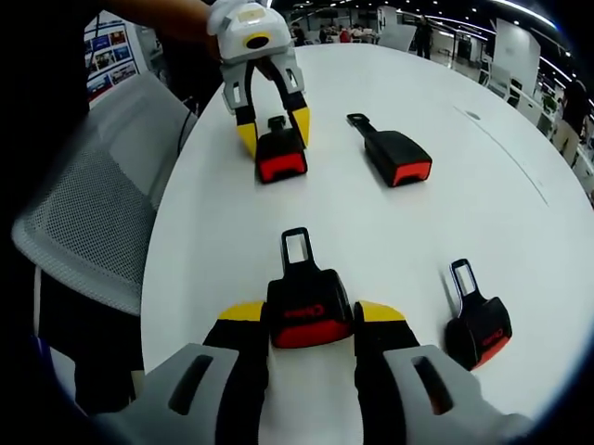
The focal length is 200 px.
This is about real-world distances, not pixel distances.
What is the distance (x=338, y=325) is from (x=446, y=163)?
0.227 meters

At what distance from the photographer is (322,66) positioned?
1.756ft

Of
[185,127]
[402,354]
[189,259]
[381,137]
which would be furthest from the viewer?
[185,127]

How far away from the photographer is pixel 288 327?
0.321ft

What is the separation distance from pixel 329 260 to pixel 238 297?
0.247 feet

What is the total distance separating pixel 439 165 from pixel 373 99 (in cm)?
20.7

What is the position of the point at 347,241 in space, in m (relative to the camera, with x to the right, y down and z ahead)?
(0.035, 0.018, 0.152)

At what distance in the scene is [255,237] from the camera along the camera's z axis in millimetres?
166

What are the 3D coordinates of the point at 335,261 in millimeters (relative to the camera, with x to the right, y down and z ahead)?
(24, 33, 144)

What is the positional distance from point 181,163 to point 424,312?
1.180 feet

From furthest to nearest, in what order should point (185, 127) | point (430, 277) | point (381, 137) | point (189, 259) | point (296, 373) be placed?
point (185, 127) > point (381, 137) > point (189, 259) > point (430, 277) > point (296, 373)

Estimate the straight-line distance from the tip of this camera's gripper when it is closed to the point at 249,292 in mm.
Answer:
47

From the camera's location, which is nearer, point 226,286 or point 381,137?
point 226,286

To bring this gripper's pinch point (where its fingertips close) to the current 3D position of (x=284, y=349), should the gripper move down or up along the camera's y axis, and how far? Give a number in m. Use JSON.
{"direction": "down", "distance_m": 0.027}

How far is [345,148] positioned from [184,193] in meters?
0.210

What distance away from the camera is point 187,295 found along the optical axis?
13.9 centimetres

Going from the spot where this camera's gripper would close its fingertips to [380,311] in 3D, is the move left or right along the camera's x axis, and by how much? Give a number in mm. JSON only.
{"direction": "right", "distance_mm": 36}

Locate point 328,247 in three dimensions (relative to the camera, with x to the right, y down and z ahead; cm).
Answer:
(1.9, 2.3, 15.2)

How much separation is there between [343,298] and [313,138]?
0.672ft

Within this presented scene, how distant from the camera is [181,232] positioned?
18.1cm

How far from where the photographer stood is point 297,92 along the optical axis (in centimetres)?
19.9

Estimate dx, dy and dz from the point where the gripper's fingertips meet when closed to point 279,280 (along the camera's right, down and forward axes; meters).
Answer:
(-0.020, -0.020, 0.001)

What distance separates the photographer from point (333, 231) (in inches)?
6.28

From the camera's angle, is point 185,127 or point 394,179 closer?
point 394,179

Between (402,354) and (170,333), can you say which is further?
(170,333)

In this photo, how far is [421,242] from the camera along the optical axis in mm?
141

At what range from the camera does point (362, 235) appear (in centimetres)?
15.3
